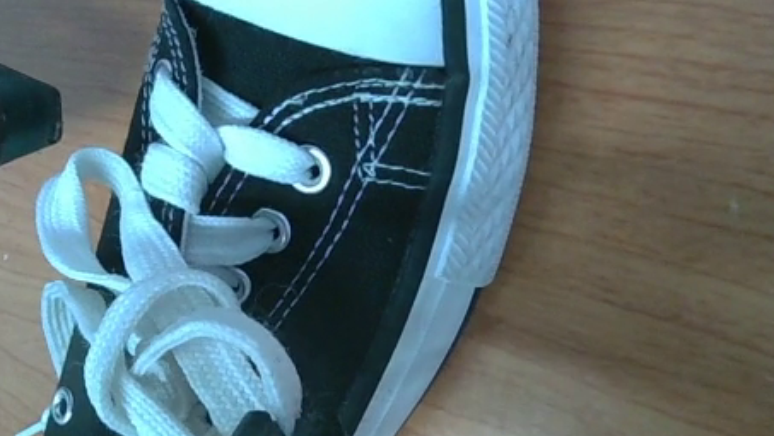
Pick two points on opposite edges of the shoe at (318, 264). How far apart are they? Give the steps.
Real size ≈ 8.7 cm
Endpoints: (124, 150), (453, 343)
Size in the image = sqrt((453 - 124)^2 + (343 - 150)^2) = 381 px
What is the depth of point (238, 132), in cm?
13.1
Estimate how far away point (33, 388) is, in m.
0.224
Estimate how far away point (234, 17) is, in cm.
13.4
